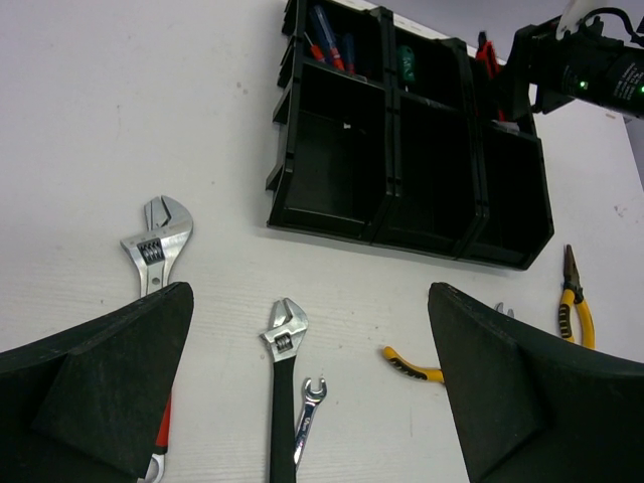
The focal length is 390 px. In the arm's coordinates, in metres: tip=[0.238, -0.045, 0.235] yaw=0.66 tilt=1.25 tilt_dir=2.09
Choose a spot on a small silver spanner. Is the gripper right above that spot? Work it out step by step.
Small silver spanner: pixel (314, 397)
Spot straight below the gripper: (217, 346)
Error right in the picture ~ 0.098 m
Error up in the picture ~ -0.047 m
Picture right, in the arm's axes = (cos(yaw), sin(yaw)) = (cos(0.66), sin(0.66)) = (0.790, 0.613)
Picture up, in the arm's axes = (-sin(yaw), cos(yaw)) = (-0.613, 0.790)
Move = error right * picture right + error up * picture up = 0.098 * (0.790, 0.613) + (-0.047) * (-0.613, 0.790) = (0.106, 0.023) m
Target = tip + move = (0.238, -0.045) + (0.106, 0.023) = (0.344, -0.022) m
Length of the move = sqrt(0.106**2 + 0.023**2) = 0.108 m
Lined up (within 0.02 m)? 0.108 >= 0.02, so no
